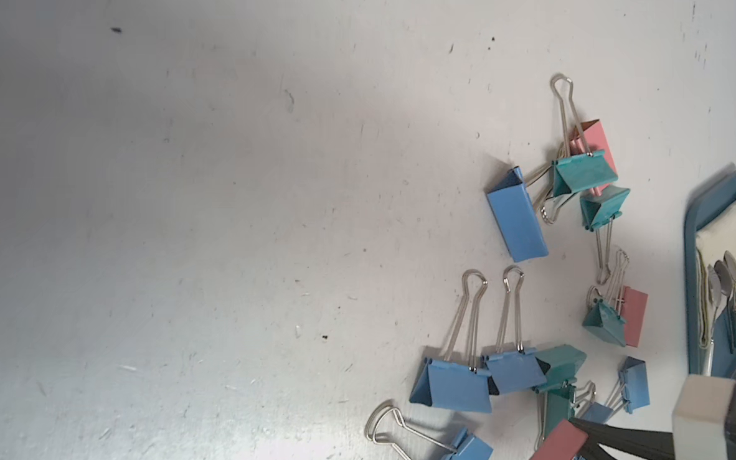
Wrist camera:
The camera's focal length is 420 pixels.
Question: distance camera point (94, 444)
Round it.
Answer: 17 centimetres

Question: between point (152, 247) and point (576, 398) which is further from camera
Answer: point (576, 398)

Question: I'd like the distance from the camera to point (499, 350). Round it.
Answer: 27 centimetres

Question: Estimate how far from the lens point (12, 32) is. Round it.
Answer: 16 centimetres

